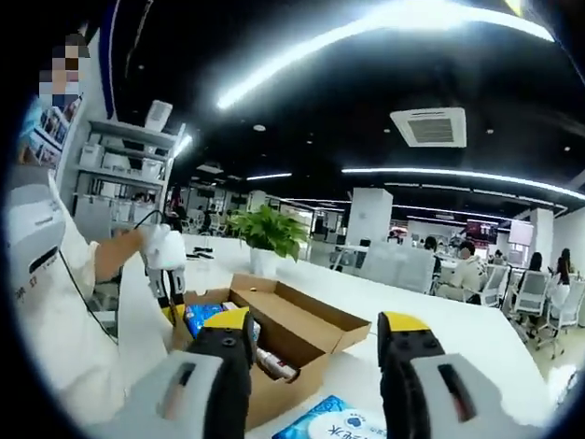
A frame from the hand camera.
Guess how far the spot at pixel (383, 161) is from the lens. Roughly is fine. around 340 cm
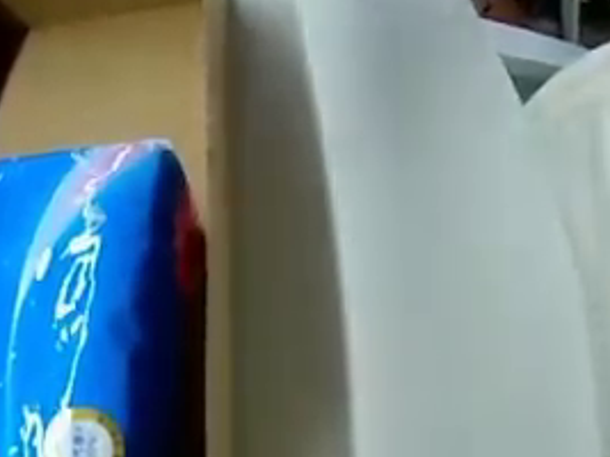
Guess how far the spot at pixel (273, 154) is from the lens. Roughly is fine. around 20 cm
